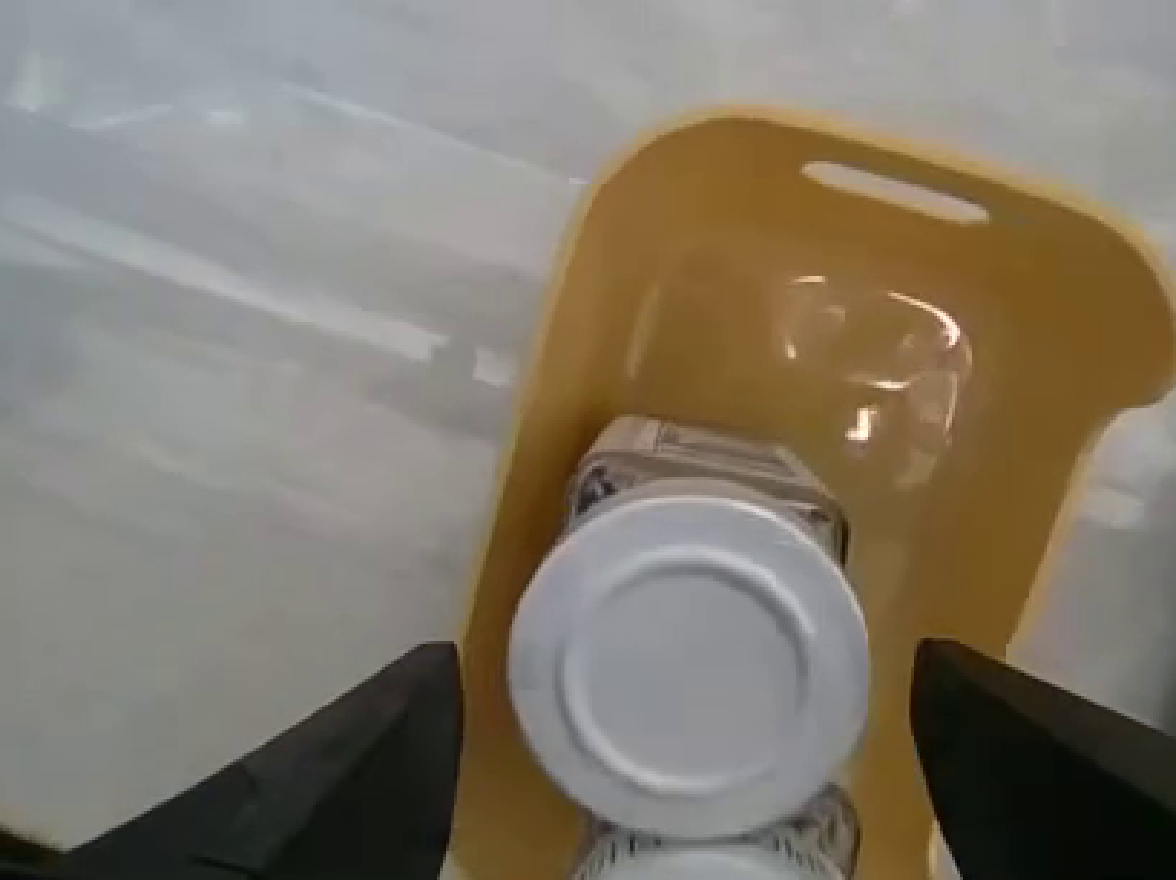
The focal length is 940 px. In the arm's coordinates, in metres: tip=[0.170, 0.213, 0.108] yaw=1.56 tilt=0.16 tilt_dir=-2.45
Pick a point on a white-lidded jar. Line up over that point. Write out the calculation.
White-lidded jar: pixel (685, 668)
Going straight down, the gripper lands at: (702, 649)
Offset right in the image ≈ -0.002 m
Offset up in the image ≈ -0.002 m
Image right, in the arm's axes = (cos(yaw), sin(yaw)) = (cos(1.56), sin(1.56)) = (0.011, 1.000)
Image up, in the arm's axes = (-sin(yaw), cos(yaw)) = (-1.000, 0.011)
Move = offset right × image right + offset up × image up = -0.002 × (0.011, 1.000) + (-0.002) × (-1.000, 0.011) = (0.002, -0.002) m
Goal = tip + move = (0.170, 0.213) + (0.002, -0.002) = (0.172, 0.211) m
Distance to move = √(0.002² + (-0.002)²) = 0.003 m
Lined up before moving (within 0.02 m)? 0.003 < 0.02, so yes
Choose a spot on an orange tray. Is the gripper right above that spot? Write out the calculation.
Orange tray: pixel (1111, 260)
Going straight down, the gripper lands at: (702, 649)
Offset right in the image ≈ 0.064 m
Offset up in the image ≈ 0.050 m
Image right, in the arm's axes = (cos(yaw), sin(yaw)) = (cos(1.56), sin(1.56)) = (0.011, 1.000)
Image up, in the arm's axes = (-sin(yaw), cos(yaw)) = (-1.000, 0.011)
Move = offset right × image right + offset up × image up = 0.064 × (0.011, 1.000) + 0.050 × (-1.000, 0.011) = (-0.049, 0.065) m
Goal = tip + move = (0.170, 0.213) + (-0.049, 0.065) = (0.121, 0.278) m
Distance to move = √((-0.049)² + 0.065²) = 0.081 m
Lined up (within 0.02 m)? 0.081 ≥ 0.02, so no
